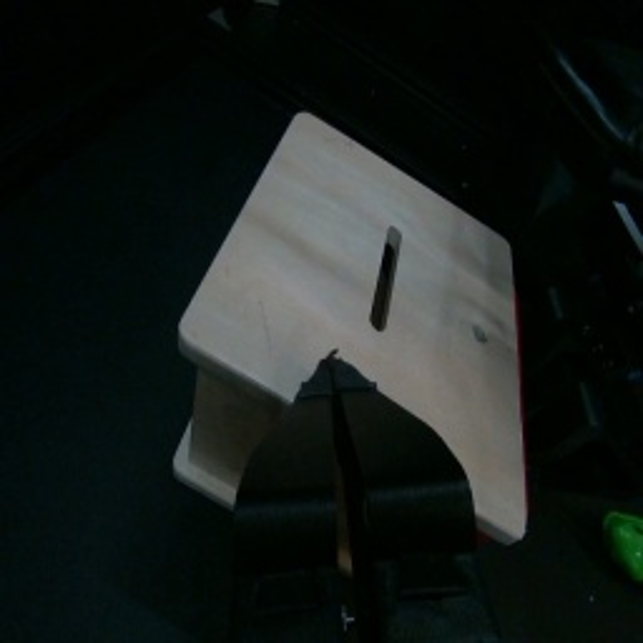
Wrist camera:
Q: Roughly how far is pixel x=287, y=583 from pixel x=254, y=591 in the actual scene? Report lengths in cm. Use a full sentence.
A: The direct distance between pixel x=287, y=583 and pixel x=254, y=591 works out to 0.6cm.
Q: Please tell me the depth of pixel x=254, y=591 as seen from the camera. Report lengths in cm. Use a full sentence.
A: Relative to the camera, pixel x=254, y=591 sits at a depth of 7.1cm.
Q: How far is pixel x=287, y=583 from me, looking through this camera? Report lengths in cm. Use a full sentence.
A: In this image, the depth of pixel x=287, y=583 is roughly 7.1cm.
